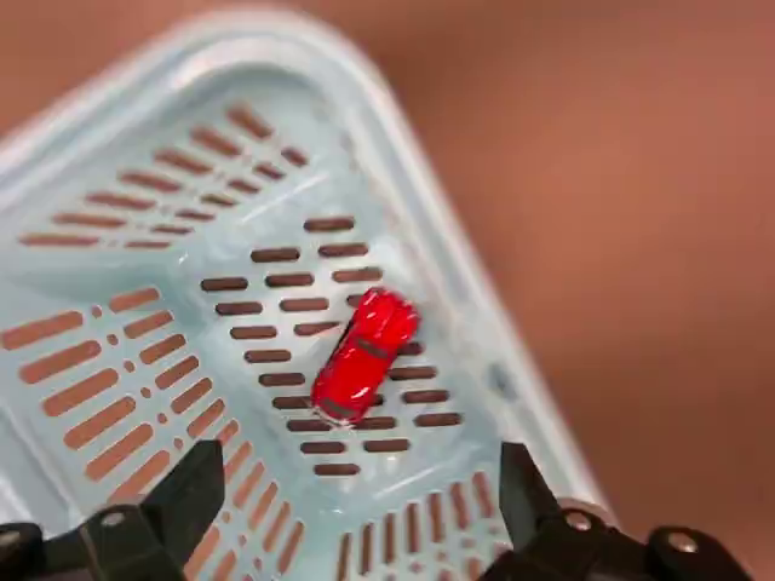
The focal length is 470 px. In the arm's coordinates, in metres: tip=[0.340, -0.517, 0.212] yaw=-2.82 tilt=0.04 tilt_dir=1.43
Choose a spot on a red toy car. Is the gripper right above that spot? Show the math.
Red toy car: at (385, 320)
Going straight down, the gripper lands at: (386, 330)
Gap right in the picture ≈ -0.001 m
Gap up in the picture ≈ 0.008 m
Picture right, in the arm's axes = (cos(yaw), sin(yaw)) = (cos(-2.82), sin(-2.82)) = (-0.949, -0.316)
Picture up, in the arm's axes = (-sin(yaw), cos(yaw)) = (0.316, -0.949)
Move = gap right * picture right + gap up * picture up = -0.001 * (-0.949, -0.316) + 0.008 * (0.316, -0.949) = (0.003, -0.007) m
Goal = tip + move = (0.340, -0.517) + (0.003, -0.007) = (0.343, -0.524) m
Length of the move = sqrt(0.003^2 + (-0.007)^2) = 0.008 m
Lined up (within 0.02 m)? 0.008 < 0.02, so yes
